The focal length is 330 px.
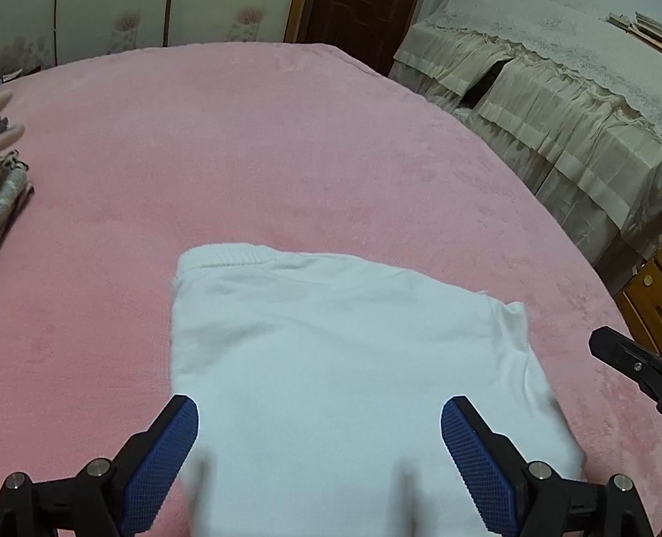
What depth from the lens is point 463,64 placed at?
115.8 centimetres

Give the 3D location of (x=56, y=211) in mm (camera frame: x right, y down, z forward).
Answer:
(-315, -79, 284)

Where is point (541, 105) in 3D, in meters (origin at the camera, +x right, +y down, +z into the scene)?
(0.721, -0.585, 0.874)

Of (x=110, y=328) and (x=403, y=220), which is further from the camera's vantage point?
(x=403, y=220)

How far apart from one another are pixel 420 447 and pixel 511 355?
0.127 m

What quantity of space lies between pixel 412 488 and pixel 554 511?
136mm

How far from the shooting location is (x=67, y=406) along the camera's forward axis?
0.160 meters

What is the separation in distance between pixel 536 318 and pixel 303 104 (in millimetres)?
532

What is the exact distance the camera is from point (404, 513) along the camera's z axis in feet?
0.487

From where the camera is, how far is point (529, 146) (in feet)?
3.075

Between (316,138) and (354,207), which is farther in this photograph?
(316,138)

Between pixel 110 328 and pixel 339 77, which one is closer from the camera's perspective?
pixel 110 328

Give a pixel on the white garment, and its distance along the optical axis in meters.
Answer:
(344,392), 0.201 meters

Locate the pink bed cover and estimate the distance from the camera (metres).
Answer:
(290, 161), 0.411 metres

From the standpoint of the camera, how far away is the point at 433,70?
1.317m

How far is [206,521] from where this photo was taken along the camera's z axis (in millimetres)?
126

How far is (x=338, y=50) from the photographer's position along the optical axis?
1160 millimetres

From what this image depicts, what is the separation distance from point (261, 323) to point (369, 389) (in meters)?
0.086

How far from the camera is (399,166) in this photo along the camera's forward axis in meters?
0.460
